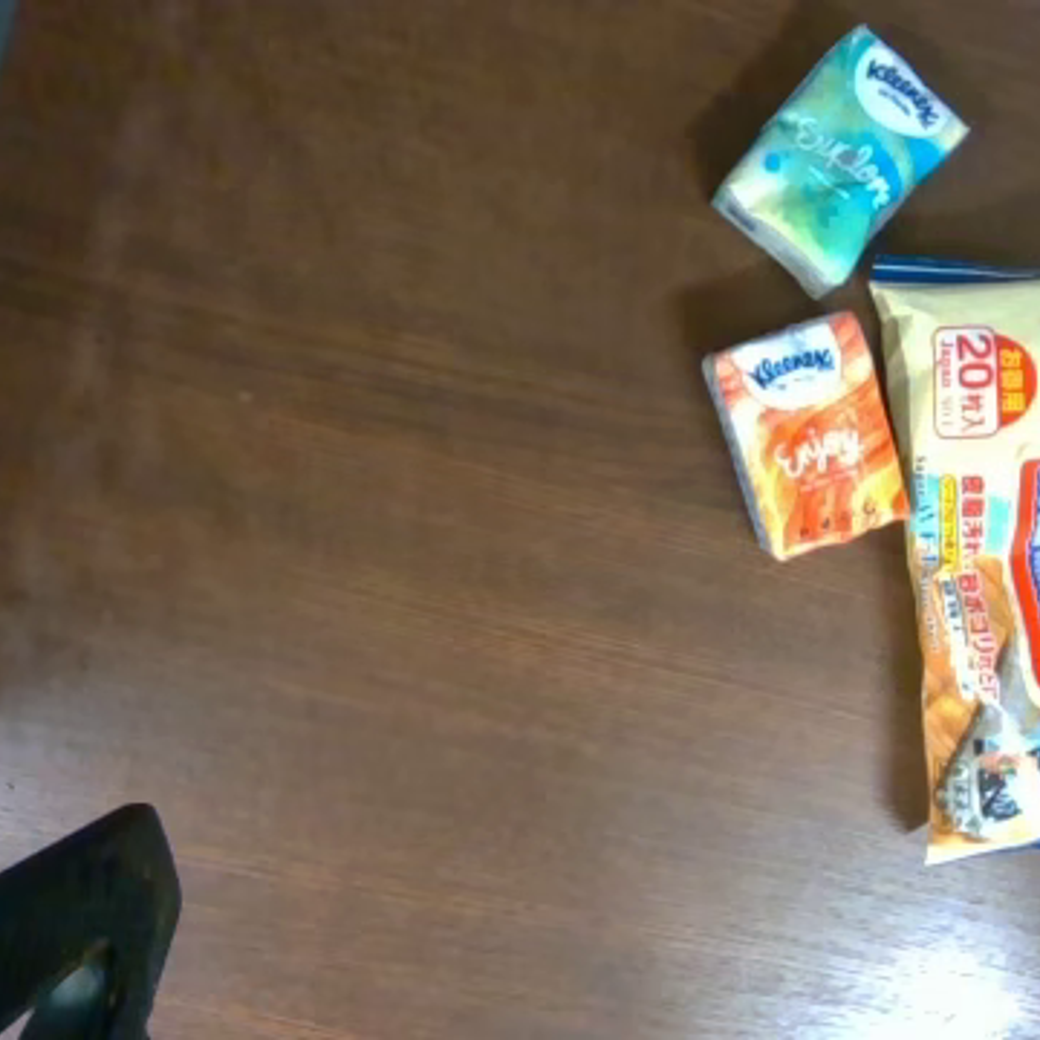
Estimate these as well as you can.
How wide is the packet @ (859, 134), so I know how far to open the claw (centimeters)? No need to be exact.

5 centimeters

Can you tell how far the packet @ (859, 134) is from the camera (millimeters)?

307 millimeters

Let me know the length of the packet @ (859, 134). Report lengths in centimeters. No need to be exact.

7 centimeters

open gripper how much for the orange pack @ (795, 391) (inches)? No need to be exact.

2 inches

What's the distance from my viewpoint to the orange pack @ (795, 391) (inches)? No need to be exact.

12 inches

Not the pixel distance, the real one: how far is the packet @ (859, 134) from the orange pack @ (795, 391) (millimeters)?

87 millimeters

